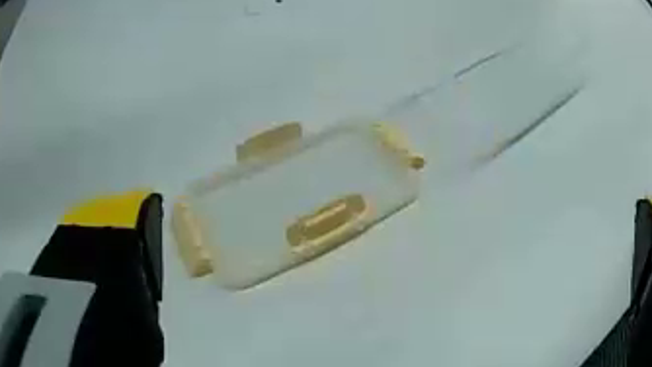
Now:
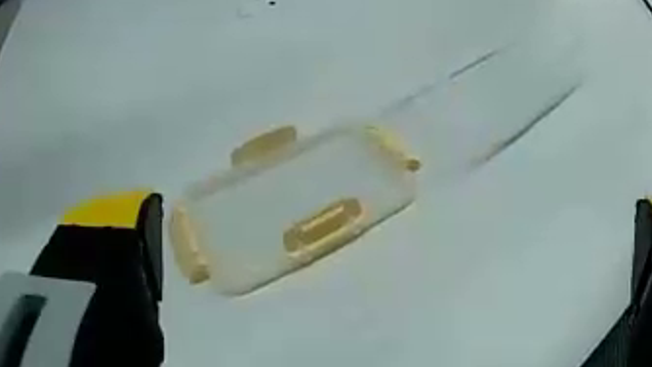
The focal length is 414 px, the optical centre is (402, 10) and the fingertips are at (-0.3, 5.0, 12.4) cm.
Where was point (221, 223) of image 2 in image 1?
[225, 218]
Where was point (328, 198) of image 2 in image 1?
[332, 194]
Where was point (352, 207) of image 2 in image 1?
[356, 204]
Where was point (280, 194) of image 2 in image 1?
[284, 189]
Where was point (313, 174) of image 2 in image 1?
[317, 170]
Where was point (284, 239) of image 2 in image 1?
[287, 234]
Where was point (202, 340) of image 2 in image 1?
[203, 337]
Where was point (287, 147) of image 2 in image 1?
[292, 143]
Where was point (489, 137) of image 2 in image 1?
[493, 136]
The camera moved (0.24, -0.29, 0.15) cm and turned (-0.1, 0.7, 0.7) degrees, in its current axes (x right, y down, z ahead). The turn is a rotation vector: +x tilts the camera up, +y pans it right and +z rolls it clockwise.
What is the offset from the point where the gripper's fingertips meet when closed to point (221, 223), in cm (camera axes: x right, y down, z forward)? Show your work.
Match in image 1: (225, 218)
Lens distortion: too large to triangulate
Depth ≈ 26.2 cm
Right of the camera ≈ -13.7 cm
Down from the camera ≈ 16.1 cm
Offset = (right, down, depth) − fingertips = (-13.7, 16.1, 26.2) − (-0.3, 5.0, 12.4) = (-13.4, 11.1, 13.8) cm
Between the fingers? no
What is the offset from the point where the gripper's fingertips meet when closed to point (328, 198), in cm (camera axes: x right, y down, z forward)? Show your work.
Match in image 1: (332, 194)
Lens distortion: too large to triangulate
Depth ≈ 29.3 cm
Right of the camera ≈ -5.6 cm
Down from the camera ≈ 14.4 cm
Offset = (right, down, depth) − fingertips = (-5.6, 14.4, 29.3) − (-0.3, 5.0, 12.4) = (-5.3, 9.4, 16.9) cm
Between the fingers? no
